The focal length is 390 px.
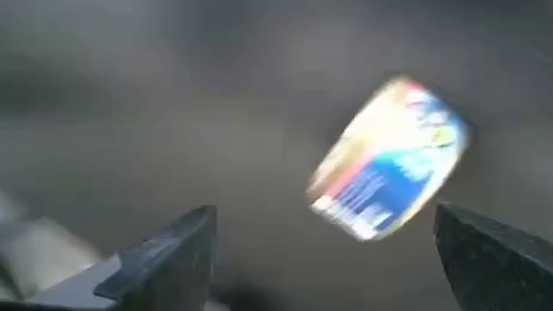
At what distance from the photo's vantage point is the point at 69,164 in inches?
13.57

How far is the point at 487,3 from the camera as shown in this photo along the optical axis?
22.1cm

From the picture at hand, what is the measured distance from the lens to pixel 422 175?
0.19 metres

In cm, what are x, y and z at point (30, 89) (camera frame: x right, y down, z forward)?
(-21.4, -5.7, 34.5)

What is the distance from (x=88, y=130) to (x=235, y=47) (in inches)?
5.92

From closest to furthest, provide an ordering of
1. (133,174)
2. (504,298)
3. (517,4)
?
(504,298) → (517,4) → (133,174)

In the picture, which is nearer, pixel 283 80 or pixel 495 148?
pixel 495 148

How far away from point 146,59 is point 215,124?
7.5cm

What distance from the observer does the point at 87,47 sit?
1.044ft

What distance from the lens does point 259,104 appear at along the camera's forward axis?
27.7 cm

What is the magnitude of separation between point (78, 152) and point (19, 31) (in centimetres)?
11.5

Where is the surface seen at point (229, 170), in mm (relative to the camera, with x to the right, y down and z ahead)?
(-35, 11, 294)

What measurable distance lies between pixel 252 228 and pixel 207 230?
20.5 cm

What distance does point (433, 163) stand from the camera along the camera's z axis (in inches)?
7.66

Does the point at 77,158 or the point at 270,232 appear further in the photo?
the point at 77,158

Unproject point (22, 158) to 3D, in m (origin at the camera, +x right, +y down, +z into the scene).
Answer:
(-0.231, 0.003, 0.363)

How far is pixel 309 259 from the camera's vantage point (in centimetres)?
28.4

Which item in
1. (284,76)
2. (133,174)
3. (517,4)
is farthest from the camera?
(133,174)

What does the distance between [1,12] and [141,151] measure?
17.8 cm

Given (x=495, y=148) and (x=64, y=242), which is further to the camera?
(x=64, y=242)

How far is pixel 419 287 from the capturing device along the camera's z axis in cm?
26.1

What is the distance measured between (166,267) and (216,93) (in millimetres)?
226

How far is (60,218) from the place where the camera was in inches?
14.10
